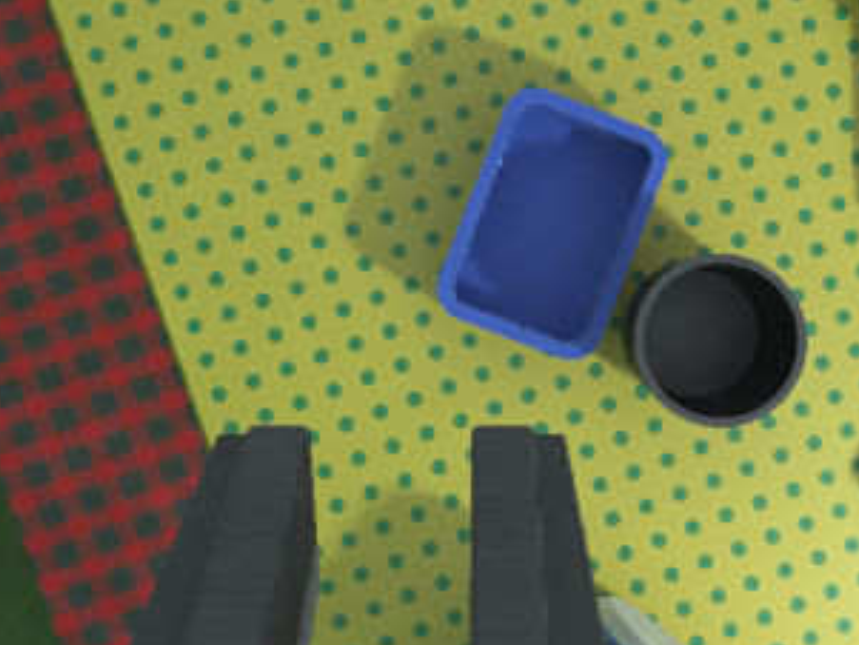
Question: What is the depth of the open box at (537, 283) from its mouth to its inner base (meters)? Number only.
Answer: 0.02

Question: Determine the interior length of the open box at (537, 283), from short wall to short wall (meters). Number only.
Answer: 0.07

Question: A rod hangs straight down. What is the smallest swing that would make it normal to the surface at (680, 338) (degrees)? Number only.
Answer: 0

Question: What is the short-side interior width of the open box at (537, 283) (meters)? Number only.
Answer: 0.05

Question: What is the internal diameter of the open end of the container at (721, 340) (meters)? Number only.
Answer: 0.05

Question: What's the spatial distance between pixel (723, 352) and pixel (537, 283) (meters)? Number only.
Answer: 0.07

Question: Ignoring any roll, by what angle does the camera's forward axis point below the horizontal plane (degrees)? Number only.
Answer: 87

